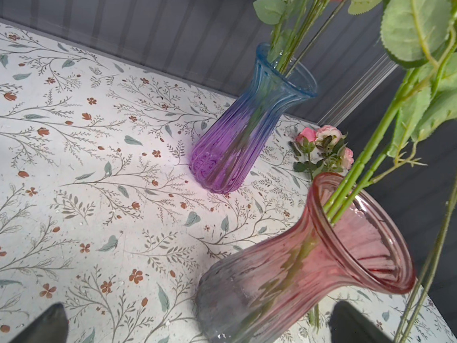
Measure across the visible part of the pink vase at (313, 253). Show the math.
Real size ≈ 21.9 cm
Endpoints: (196, 302), (392, 221)
Size in the image = √((392 − 196)² + (302 − 221)²) = 212 px
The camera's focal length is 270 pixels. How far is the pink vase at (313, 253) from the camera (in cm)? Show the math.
Depth = focal length × real size ÷ size in the image = 270 × 21.9 ÷ 212 = 27.9 cm
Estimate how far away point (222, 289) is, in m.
0.29
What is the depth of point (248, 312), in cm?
26.4
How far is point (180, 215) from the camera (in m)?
0.41
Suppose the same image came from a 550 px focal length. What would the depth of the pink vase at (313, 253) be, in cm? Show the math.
Depth = focal length × real size ÷ size in the image = 550 × 21.9 ÷ 212 = 56.8 cm
